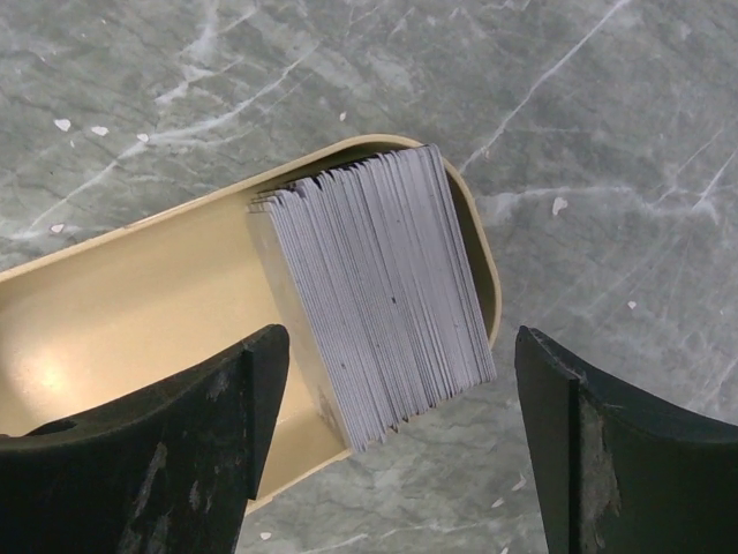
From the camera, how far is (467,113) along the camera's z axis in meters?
0.222

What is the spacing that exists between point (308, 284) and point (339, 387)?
3.4cm

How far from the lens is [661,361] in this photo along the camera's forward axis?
28.0 cm

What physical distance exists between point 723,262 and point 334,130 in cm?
24.9

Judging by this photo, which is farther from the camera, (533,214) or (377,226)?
(533,214)

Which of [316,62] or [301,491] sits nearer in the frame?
[316,62]

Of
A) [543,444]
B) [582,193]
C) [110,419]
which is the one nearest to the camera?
[110,419]

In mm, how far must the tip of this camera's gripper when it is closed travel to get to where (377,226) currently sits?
34

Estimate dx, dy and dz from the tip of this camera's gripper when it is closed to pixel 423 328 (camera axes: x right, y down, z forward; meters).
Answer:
(0.009, -0.001, 0.014)

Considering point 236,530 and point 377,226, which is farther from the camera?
point 377,226

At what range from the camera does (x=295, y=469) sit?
181 mm

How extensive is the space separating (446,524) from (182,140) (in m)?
0.215

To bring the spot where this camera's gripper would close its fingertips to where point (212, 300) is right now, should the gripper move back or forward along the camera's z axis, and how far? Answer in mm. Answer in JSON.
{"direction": "forward", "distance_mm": 48}

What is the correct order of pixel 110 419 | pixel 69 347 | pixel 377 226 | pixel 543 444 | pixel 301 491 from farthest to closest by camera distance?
pixel 301 491 > pixel 69 347 > pixel 377 226 > pixel 543 444 > pixel 110 419

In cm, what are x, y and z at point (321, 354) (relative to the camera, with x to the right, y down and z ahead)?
(-1.4, 2.4, 15.4)

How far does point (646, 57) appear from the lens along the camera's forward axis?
0.809 ft

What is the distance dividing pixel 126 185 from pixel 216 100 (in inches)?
1.76

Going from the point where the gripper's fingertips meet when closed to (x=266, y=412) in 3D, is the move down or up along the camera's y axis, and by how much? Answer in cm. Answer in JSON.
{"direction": "down", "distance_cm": 1.8}

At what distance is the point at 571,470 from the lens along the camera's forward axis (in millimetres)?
93

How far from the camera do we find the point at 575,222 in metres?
0.248

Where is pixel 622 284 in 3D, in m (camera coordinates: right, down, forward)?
(0.140, 0.004, 0.263)

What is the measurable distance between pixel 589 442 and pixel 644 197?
0.728 ft

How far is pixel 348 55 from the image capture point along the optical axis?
8.02 inches

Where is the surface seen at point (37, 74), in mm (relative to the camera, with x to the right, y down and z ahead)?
(-109, -67, 176)

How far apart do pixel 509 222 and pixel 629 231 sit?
0.254 ft

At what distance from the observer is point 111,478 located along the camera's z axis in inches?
2.75

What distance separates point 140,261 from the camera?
0.187m
